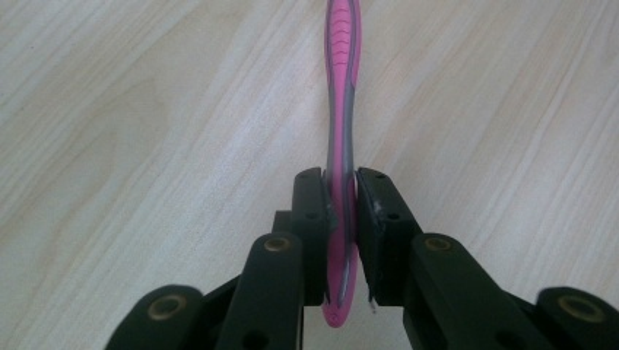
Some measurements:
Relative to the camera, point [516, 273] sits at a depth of 153 mm.
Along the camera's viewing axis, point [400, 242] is 73 mm out.
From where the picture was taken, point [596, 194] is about 161 mm away.
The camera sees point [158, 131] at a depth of 147 mm.
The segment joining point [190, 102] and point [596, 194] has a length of 209 mm.
